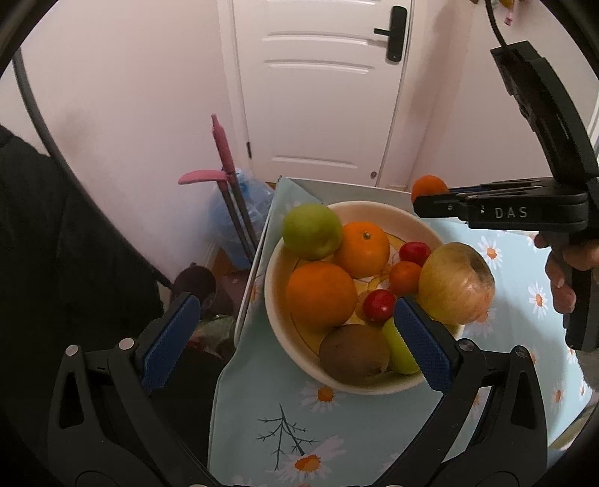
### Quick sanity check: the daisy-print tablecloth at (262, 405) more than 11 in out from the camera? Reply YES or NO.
NO

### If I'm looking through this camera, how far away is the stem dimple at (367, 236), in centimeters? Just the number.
20.4

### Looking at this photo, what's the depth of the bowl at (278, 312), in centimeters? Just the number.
18.1

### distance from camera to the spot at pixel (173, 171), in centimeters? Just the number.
70.0

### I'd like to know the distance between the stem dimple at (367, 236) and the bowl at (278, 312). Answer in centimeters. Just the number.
10.3

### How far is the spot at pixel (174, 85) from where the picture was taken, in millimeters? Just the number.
578

